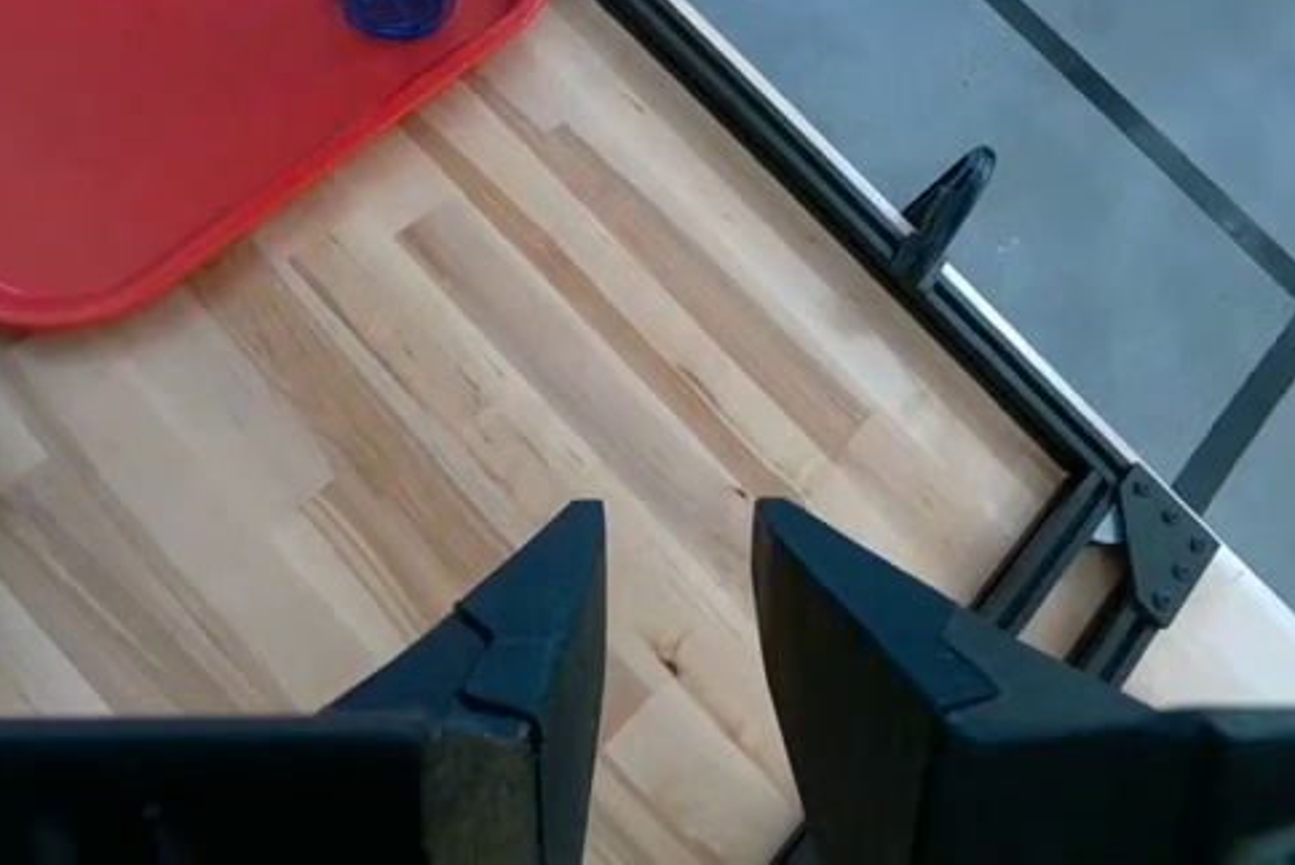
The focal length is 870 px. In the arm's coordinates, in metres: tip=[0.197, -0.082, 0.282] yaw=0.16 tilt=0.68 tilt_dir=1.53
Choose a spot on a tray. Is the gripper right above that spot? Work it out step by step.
Tray: at (60, 79)
Spot straight below the gripper: (524, 625)
Offset right in the picture: about -0.235 m
Offset up in the picture: about 0.253 m
Picture right, in the arm's axes = (cos(yaw), sin(yaw)) = (cos(0.16), sin(0.16)) = (0.987, 0.159)
Picture up, in the arm's axes = (-sin(yaw), cos(yaw)) = (-0.159, 0.987)
Move = offset right * picture right + offset up * picture up = -0.235 * (0.987, 0.159) + 0.253 * (-0.159, 0.987) = (-0.272, 0.212) m
New position = tip + move = (0.197, -0.082) + (-0.272, 0.212) = (-0.075, 0.130) m
Length of the move = sqrt((-0.272)^2 + 0.212^2) = 0.345 m
Lined up (within 0.02 m)? 0.345 >= 0.02, so no
